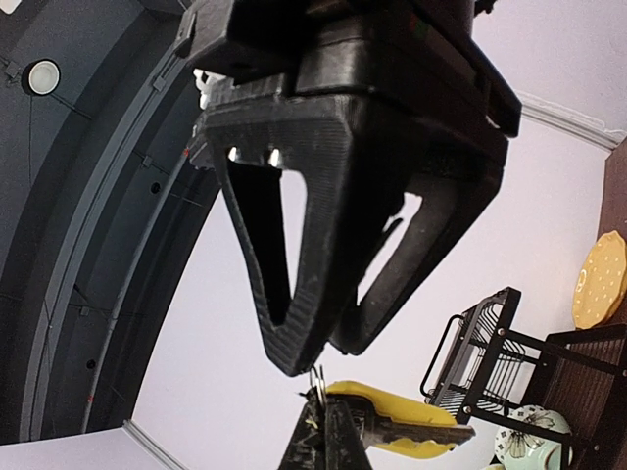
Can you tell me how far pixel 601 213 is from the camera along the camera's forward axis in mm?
563

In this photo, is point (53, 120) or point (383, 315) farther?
point (53, 120)

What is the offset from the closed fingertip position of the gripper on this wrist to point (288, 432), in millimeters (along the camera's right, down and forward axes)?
(-79, 373, 572)

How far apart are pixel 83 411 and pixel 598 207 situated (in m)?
3.944

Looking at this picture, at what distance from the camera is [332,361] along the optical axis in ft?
2.235

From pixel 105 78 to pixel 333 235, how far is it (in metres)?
2.850

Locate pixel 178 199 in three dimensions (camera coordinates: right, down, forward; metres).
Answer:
(-1.412, -0.448, 3.004)

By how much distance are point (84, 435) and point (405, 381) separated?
0.856 metres

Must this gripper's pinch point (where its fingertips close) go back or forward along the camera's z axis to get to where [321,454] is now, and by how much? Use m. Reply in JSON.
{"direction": "back", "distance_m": 0.026}

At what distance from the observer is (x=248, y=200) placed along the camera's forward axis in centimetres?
9.3

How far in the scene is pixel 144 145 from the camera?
244.0 centimetres

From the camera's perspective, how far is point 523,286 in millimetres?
599

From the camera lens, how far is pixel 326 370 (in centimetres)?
68.1

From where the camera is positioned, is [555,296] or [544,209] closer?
[555,296]

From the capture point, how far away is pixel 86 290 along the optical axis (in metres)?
2.312

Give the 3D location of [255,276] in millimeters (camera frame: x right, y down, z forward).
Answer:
(-20, 9, 97)

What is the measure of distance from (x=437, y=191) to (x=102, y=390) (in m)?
3.665

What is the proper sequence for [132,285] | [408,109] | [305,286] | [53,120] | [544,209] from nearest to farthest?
[408,109] → [305,286] → [544,209] → [53,120] → [132,285]

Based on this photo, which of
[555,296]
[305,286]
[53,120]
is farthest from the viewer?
[53,120]

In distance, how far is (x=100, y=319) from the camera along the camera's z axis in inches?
97.15

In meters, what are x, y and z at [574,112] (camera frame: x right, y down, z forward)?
(0.606, -0.320, 0.591)

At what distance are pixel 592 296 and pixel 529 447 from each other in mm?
338

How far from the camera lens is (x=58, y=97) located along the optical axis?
1.676m

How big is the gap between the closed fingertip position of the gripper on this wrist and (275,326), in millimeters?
32

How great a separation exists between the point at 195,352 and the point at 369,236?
0.842 m

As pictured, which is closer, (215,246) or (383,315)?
(383,315)

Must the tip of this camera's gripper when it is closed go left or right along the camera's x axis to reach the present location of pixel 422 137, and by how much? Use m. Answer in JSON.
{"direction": "right", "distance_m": 0.018}
